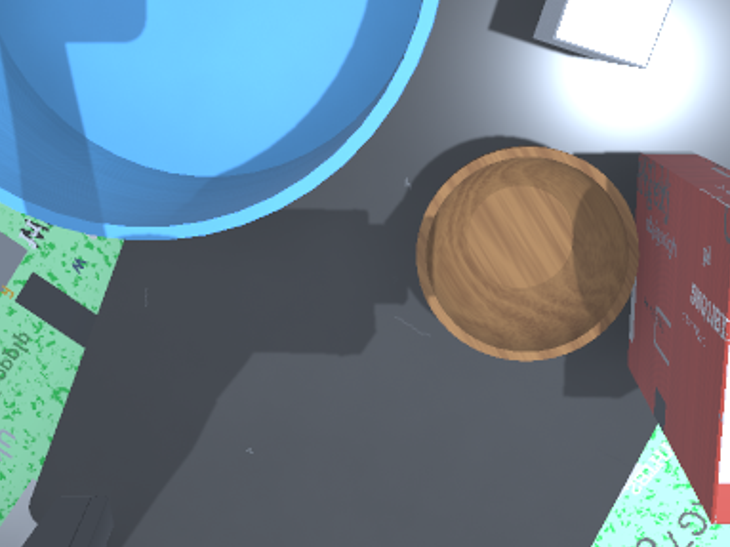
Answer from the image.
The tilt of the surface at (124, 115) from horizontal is 0 degrees.
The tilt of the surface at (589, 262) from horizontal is 51 degrees.
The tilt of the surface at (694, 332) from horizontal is 90 degrees.
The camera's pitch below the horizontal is 73 degrees.
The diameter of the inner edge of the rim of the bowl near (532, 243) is 2.9 inches.
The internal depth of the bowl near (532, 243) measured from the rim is 1.2 inches.
